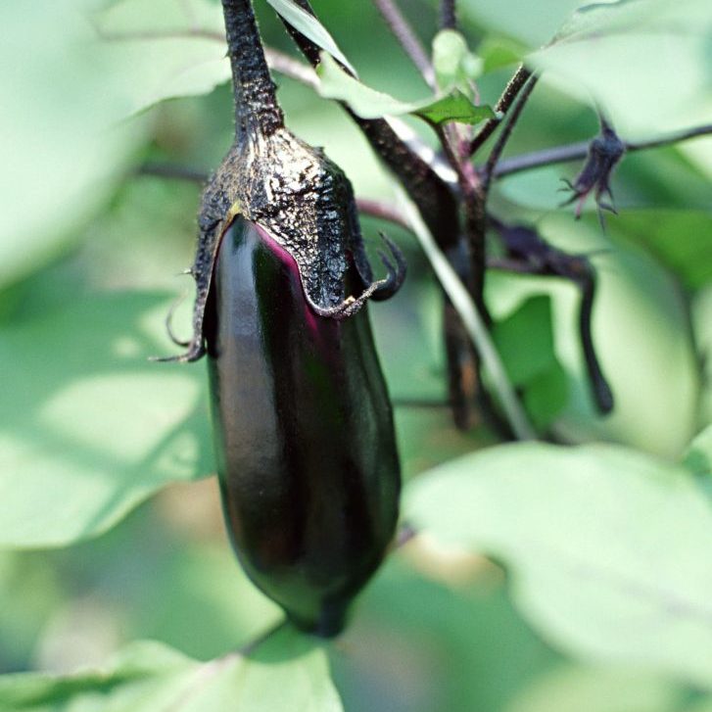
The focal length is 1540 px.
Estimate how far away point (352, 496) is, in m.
0.464
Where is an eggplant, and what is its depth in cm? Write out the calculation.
Pixel: (297, 435)
Edges: (253, 223), (335, 632)
Size in the image = √((335 - 253)² + (632 - 223)²) = 417 px
Real size ≈ 12.3 cm
Distance = focal length × real size / size in the image = 1540 × 12.3 / 417 = 45.4 cm
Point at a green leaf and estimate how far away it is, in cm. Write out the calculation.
Pixel: (392, 105)
Edges: (319, 83), (492, 117)
Size in the image = √((492 - 319)² + (117 - 83)²) = 176 px
Real size ≈ 4.4 cm
Distance = focal length × real size / size in the image = 1540 × 4.4 / 176 = 38.5 cm
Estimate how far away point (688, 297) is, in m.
0.649
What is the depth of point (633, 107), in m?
0.364
